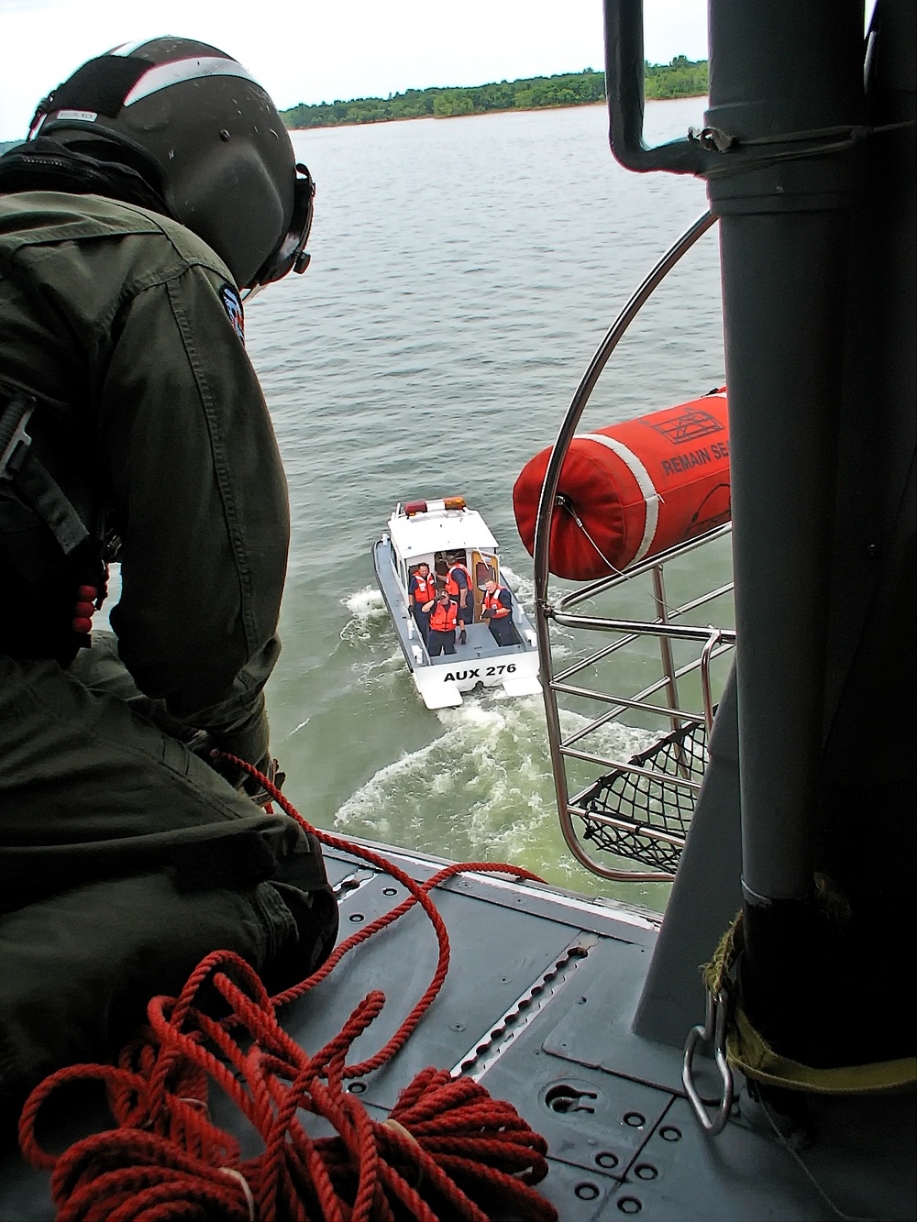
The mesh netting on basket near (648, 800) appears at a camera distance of 3.7 m.
